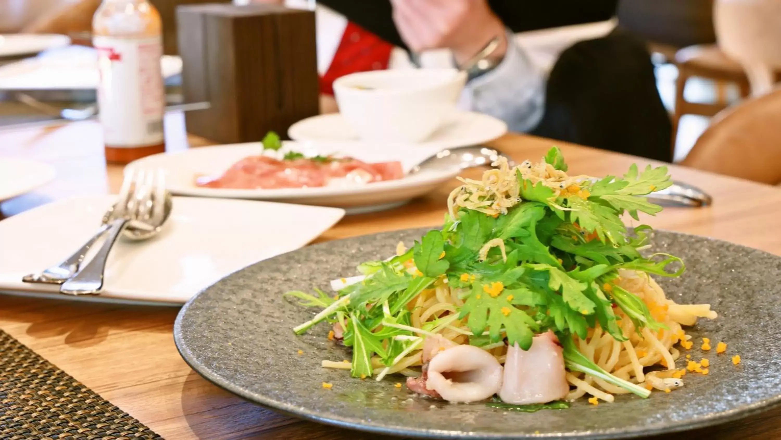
**Question:** Judge whether the spoon at (491, 157) lies more than 62 centimeters away from the camera.
**Answer:** yes

**Question:** How far is the sliced ham at (300, 173) from where the picture was taken? Roughly is fine. Reply in plain English.
**Answer:** Its depth is about 89 centimeters.

**Question:** What is the distance between the camera and the surface at (10, 260)? Roughly is fine. Reply in plain English.
**Answer:** It's about 74 centimeters away.

